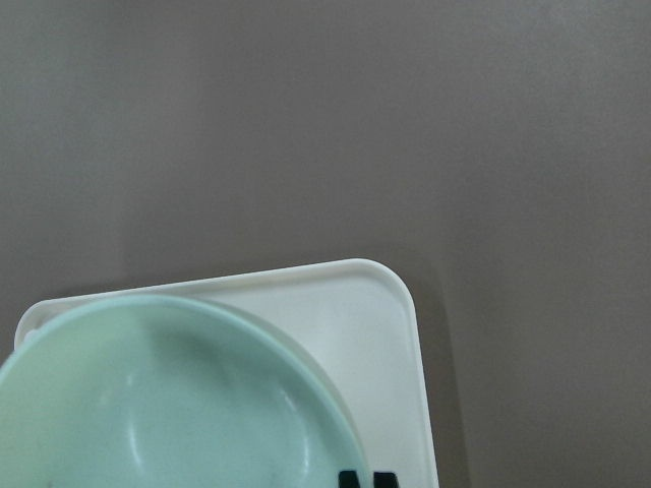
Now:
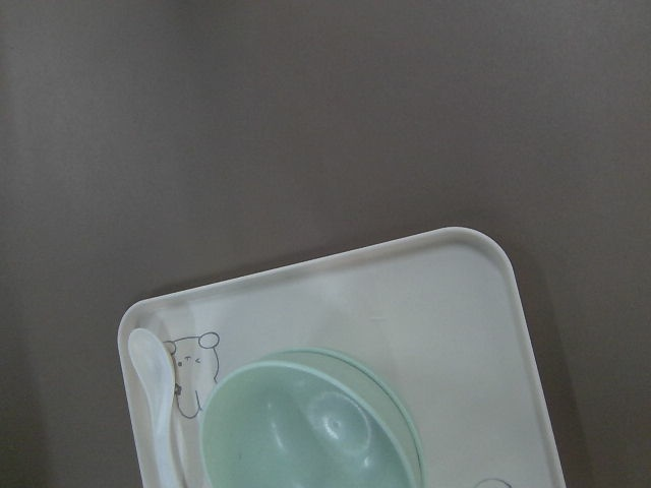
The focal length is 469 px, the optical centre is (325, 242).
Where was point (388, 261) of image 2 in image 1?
[292, 286]
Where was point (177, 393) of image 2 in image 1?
hidden
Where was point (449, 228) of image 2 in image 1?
[355, 259]
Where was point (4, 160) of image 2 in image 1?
out of view
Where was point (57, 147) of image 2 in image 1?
out of view
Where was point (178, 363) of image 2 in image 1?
hidden
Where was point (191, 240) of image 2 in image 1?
[100, 243]
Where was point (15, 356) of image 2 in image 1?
out of view
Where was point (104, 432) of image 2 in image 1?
hidden
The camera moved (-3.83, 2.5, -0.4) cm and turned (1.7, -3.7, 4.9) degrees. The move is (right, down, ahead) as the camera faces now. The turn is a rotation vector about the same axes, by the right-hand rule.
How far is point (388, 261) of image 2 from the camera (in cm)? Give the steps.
In image 1: (292, 286)
Lens distortion: small
Without the rotation = (292, 286) rotated by (-1.7, 3.7, -4.9) degrees = (327, 301)
Shift in x = 327 - 388 = -61 px
Pixels from centre = 327 - 325 = 2 px
Depth = (focal length * move right - pixels from centre * move ahead) / shift = (469 * (-3.83) - 2 * (-0.4)) / (-61) = (-1796.27 - (-0.8)) / (-61) = -1795.47 / (-61) = 29.4 cm
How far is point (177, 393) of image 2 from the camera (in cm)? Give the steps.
In image 1: hidden, so can't triangulate
Depth ~ 34.8 cm
